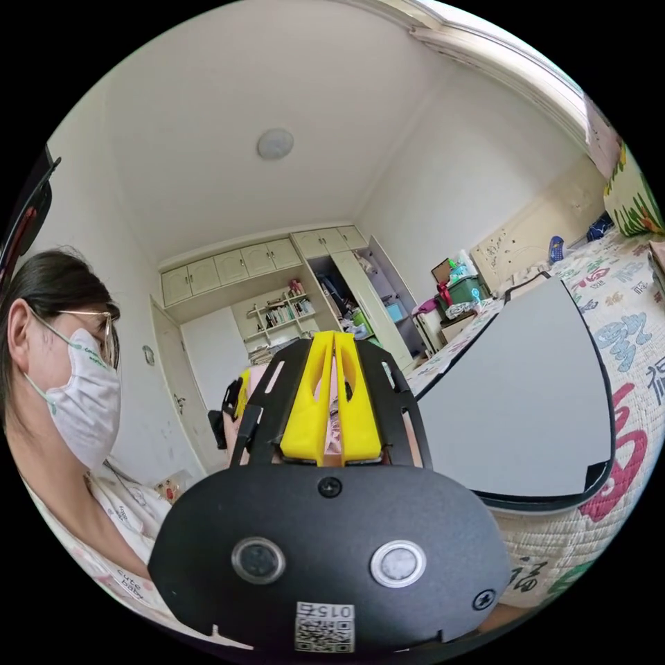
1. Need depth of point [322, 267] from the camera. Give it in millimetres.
roughly 4167 mm
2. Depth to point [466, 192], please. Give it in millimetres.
roughly 2114 mm
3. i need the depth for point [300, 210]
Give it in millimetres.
roughly 3565 mm
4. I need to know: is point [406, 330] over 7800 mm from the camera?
no
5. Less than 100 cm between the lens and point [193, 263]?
no
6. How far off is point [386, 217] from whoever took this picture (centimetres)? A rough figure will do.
roughly 364 cm
